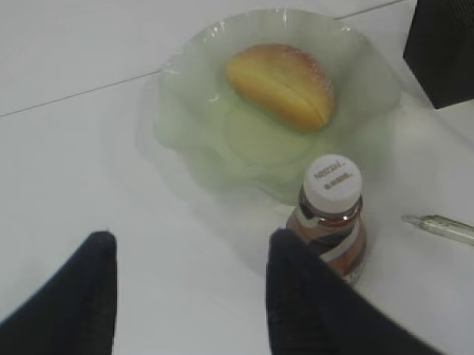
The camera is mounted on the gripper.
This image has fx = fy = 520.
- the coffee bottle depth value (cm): 30
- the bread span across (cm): 6
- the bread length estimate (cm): 11
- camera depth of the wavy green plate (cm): 49
